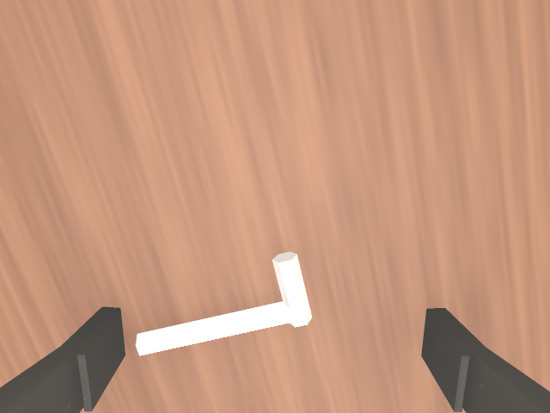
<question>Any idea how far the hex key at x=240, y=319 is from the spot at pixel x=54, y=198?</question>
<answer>Around 6.1 cm.</answer>
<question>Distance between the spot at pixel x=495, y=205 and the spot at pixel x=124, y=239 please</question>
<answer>That's roughly 10.5 cm.</answer>
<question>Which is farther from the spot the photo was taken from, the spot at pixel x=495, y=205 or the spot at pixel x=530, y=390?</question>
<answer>It would be the spot at pixel x=495, y=205.</answer>
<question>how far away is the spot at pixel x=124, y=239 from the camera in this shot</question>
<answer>It's about 11.1 cm away.</answer>
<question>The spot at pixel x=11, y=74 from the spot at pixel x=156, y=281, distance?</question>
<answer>6.6 cm or so.</answer>
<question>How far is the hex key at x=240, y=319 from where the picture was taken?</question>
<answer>The hex key at x=240, y=319 sits about 11.1 cm away.</answer>
